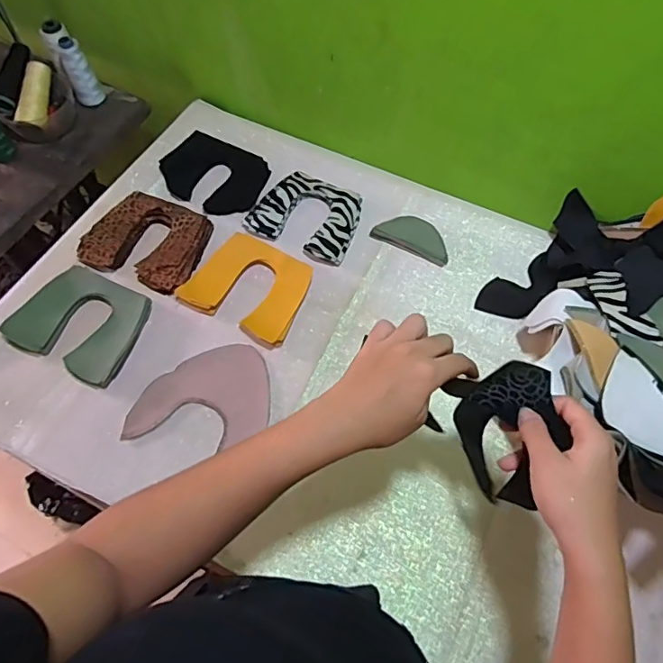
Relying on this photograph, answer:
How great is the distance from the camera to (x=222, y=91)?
87.0cm

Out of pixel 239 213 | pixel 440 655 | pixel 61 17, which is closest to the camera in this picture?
pixel 440 655

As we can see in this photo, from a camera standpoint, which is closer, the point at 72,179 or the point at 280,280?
the point at 280,280

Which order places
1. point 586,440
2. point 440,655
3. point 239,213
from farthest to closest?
point 239,213
point 440,655
point 586,440

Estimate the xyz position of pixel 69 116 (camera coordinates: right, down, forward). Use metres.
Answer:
(-0.439, -0.367, 0.864)

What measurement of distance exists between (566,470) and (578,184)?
468 millimetres

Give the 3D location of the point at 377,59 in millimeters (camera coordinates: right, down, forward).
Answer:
(64, -367, 663)

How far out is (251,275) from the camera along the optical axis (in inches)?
28.60

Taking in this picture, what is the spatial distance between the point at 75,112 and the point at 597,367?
88.9 centimetres

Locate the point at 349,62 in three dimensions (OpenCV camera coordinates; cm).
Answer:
(2.6, -37.6, 68.7)

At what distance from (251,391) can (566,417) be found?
387 mm

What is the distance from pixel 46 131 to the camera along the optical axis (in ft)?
2.761

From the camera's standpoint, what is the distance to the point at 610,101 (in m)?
0.564

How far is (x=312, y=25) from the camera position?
0.668m

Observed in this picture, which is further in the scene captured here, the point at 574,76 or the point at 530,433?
the point at 574,76

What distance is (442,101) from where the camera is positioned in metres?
0.679

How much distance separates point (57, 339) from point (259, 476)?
1.486 feet

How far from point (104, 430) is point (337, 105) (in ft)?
1.828

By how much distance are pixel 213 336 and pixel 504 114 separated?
485 mm

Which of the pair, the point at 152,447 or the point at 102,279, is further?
the point at 102,279

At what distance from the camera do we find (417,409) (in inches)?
15.38

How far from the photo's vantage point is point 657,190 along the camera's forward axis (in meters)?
0.620

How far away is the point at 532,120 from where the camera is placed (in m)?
0.636
